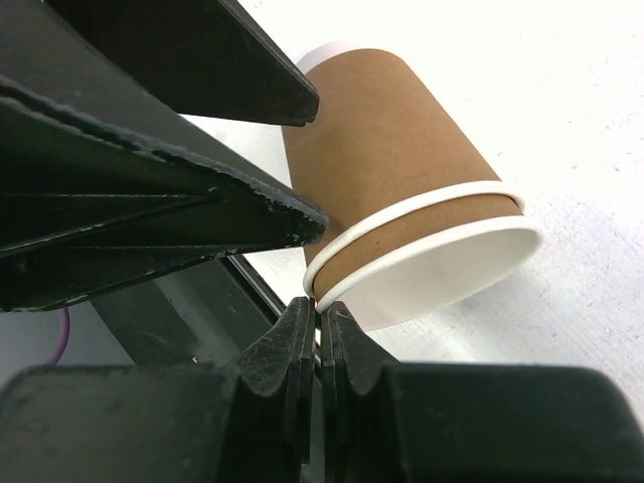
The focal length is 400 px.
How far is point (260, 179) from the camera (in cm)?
8.8
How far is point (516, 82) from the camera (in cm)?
22.6
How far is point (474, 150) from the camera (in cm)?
13.6
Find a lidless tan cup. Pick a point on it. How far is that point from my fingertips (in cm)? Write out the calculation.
Where the fingertips would meet: pixel (312, 290), depth ≈ 14.9 cm
Lidless tan cup: pixel (428, 226), depth ≈ 11.2 cm
Forward = object depth - fingertip depth = 11.2 - 14.9 = -3.7 cm
Right of the fingertips ≈ 3.4 cm
Down from the fingertips ≈ -2.2 cm
Straight-line distance = sqrt(forward^2 + right^2 + down^2) = sqrt((-3.7)^2 + 3.4^2 + (-2.2)^2) = 5.5 cm
